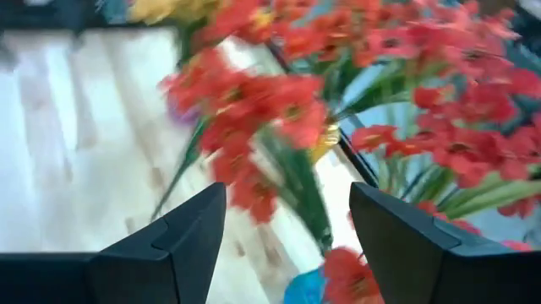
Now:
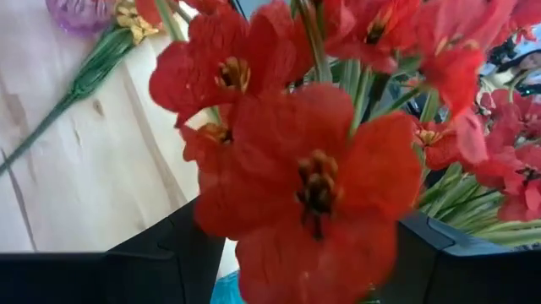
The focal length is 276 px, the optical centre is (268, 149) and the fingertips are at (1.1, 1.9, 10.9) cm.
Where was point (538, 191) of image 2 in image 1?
[464, 158]
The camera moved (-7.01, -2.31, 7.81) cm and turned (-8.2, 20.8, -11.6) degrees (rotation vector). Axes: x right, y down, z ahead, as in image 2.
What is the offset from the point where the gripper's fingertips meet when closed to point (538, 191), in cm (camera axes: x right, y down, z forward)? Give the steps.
In image 1: (464, 158)
Lens distortion: small
With the camera's turn undone = (464, 158) rotated by (8.2, -20.8, 11.6) degrees = (339, 144)
Parallax in x = 339 - 538 = -199 px
Pixels from centre = 339 - 268 = 71 px
Depth = (focal length × move right - pixels from centre × move ahead) / parallax = (276 × (-7.01) - 71 × 7.81) / (-199) = (-1934.76 - 554.51) / (-199) = -2489.27 / (-199) = 12.5 cm
Right of the camera ≈ 12.4 cm
Down from the camera ≈ 1.9 cm
Offset = (right, down, depth) - fingertips = (12.4, 1.9, 12.5) - (1.1, 1.9, 10.9) = (11.3, 0.0, 1.6) cm
Between the fingers? no
